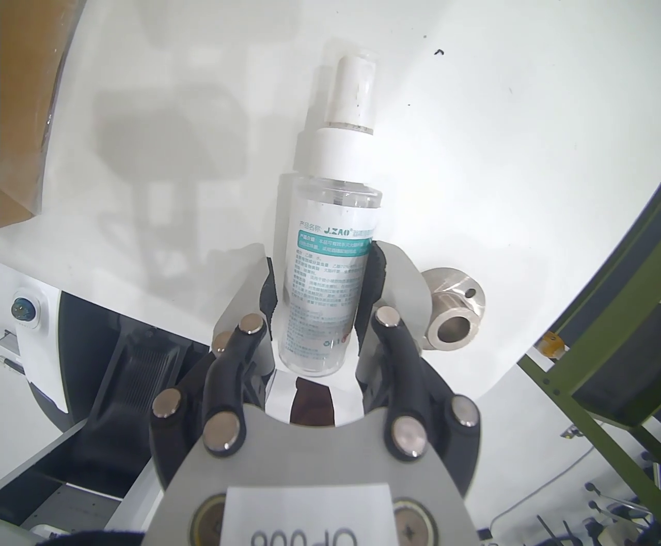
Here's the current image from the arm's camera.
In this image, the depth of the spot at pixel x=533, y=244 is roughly 0.140 meters.
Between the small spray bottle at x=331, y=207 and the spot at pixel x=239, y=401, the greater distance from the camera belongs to the small spray bottle at x=331, y=207.
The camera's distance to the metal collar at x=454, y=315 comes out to 0.133 meters.
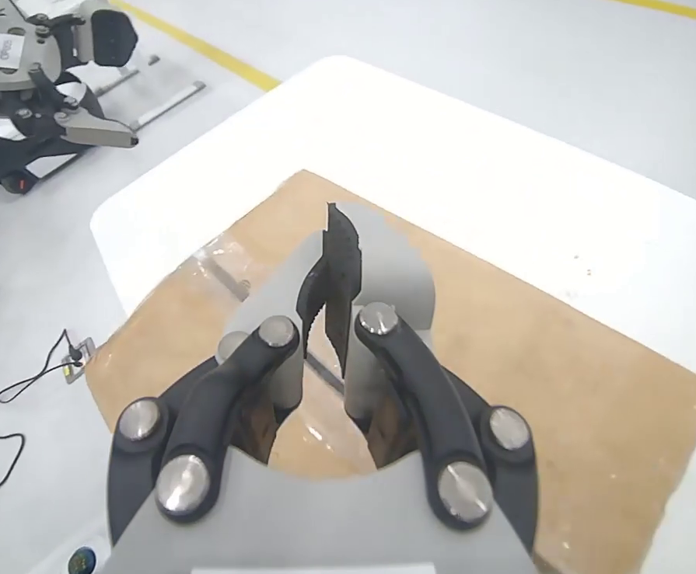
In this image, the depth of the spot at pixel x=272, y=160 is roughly 0.590 meters.
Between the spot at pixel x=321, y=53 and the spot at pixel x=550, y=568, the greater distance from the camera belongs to the spot at pixel x=321, y=53.
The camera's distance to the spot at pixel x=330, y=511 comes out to 0.060 meters.
